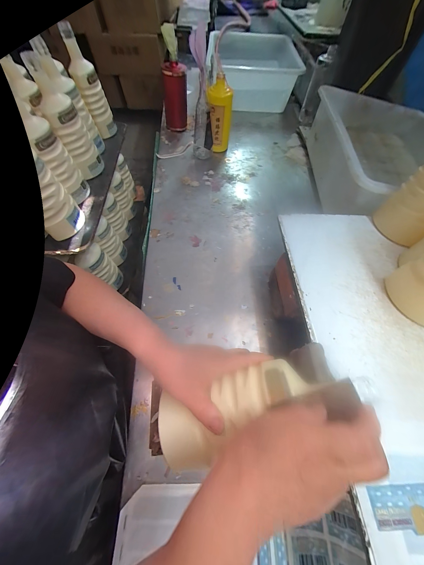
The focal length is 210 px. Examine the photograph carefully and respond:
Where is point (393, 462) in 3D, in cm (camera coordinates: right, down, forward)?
(20.9, 20.7, 23.9)

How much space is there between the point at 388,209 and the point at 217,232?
1.214ft

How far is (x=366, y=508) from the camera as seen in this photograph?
8.59 inches

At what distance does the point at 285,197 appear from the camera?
636 mm

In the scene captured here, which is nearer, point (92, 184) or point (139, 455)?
point (139, 455)

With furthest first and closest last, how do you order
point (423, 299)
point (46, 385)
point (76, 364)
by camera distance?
point (423, 299) → point (76, 364) → point (46, 385)

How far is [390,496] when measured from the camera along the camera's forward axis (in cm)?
22.4

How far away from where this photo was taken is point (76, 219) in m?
0.50

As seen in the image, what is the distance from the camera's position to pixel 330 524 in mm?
289

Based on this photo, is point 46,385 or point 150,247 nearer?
point 46,385

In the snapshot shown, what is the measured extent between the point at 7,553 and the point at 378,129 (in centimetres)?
116.4

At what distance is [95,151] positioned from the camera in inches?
22.89

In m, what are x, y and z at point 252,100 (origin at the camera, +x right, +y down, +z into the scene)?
(0.159, -0.722, 0.823)

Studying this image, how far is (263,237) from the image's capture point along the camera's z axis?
56.5 cm

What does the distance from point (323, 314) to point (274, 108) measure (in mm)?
977

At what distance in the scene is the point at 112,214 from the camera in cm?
72.0

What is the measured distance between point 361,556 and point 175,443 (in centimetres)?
27.0

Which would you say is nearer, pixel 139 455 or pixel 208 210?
pixel 139 455

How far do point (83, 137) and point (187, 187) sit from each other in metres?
0.28

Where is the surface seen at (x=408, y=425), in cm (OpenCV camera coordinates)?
(24.3, 17.7, 25.7)

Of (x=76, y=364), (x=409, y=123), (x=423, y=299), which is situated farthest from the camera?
(x=409, y=123)

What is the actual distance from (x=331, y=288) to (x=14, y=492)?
0.43 m

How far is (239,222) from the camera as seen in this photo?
1.930 ft
